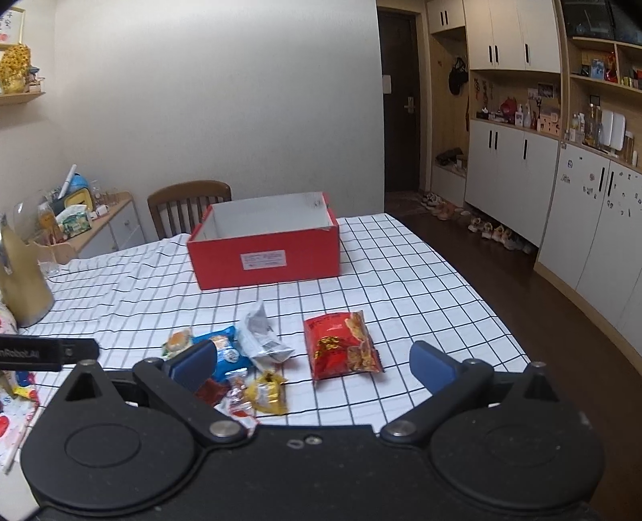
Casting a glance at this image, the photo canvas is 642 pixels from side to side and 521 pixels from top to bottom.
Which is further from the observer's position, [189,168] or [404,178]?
[404,178]

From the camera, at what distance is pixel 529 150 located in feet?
5.180

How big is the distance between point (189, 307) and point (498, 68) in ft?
8.283

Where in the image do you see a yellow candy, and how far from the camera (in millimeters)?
(266,393), 318 millimeters

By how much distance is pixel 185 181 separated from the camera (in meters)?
1.284

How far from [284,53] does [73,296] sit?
124.7 centimetres

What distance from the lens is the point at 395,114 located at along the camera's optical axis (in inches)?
108.34

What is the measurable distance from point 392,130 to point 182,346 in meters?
3.108

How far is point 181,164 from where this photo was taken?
48.89 inches

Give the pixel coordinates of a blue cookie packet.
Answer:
(223, 353)

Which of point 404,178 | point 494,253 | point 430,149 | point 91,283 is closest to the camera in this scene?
point 91,283

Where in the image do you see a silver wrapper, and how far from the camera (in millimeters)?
[261,336], 417 millimeters

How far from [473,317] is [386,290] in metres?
0.164

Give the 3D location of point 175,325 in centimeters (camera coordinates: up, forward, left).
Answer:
(-9.2, 48.0, 24.5)

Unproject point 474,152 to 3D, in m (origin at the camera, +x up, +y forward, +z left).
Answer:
(1.053, 2.188, -1.391)

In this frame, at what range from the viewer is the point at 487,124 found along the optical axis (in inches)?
75.57

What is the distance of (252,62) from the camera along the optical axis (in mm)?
1063

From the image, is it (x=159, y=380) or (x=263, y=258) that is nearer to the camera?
(x=159, y=380)

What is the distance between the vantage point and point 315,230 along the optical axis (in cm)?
51.3

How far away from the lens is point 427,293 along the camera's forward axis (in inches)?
20.01

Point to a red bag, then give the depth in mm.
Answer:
(341, 346), 363 mm
